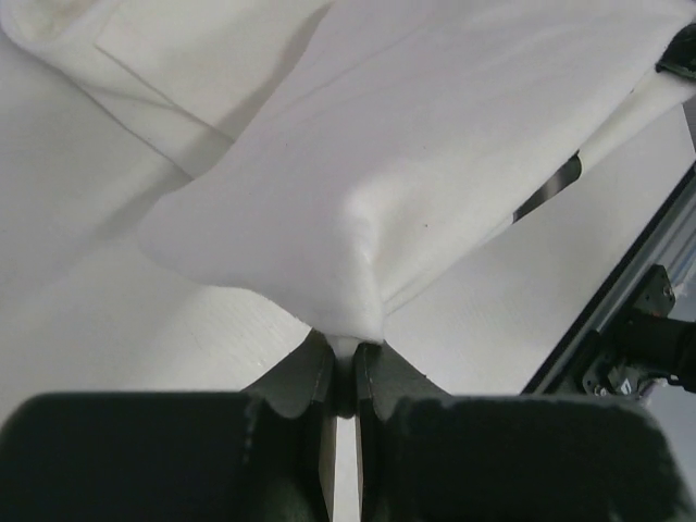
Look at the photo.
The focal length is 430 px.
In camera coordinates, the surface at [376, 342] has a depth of 10.8 cm.
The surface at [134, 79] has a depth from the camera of 23.7 cm.
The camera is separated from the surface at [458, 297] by 37.7 cm.
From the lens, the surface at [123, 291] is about 25.2 cm away.
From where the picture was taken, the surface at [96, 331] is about 24.7 cm away.
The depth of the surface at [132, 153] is 24.6 cm.
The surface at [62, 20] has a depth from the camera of 22.2 cm.
